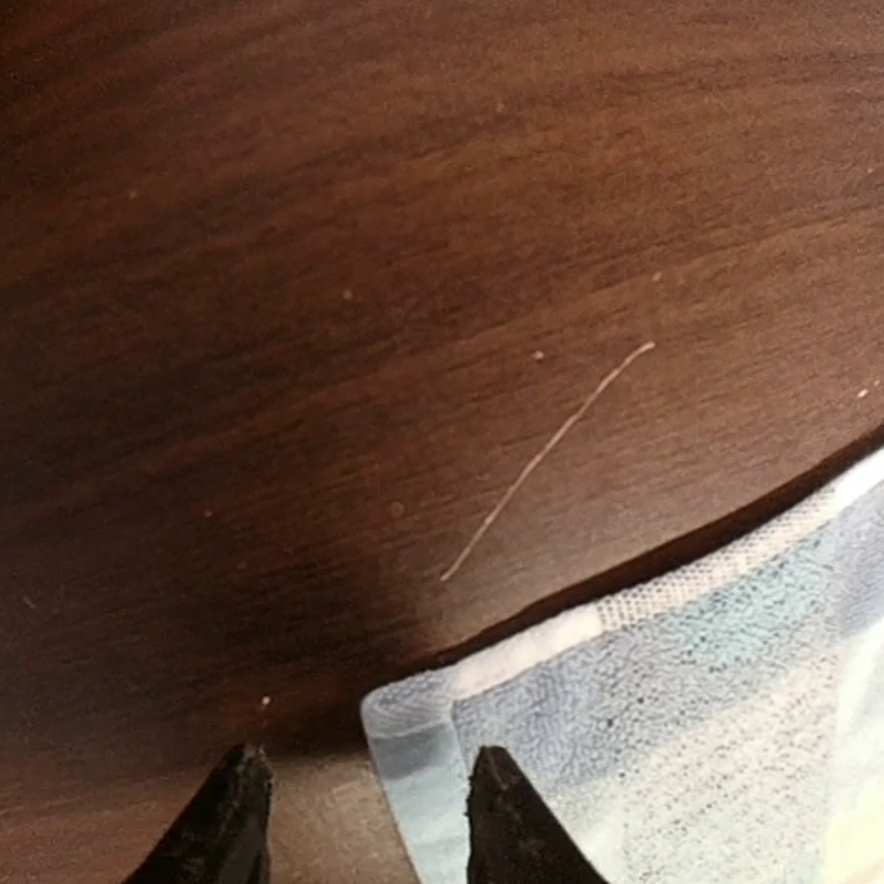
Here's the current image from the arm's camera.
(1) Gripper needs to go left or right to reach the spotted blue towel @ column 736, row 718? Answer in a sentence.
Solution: I'd say right.
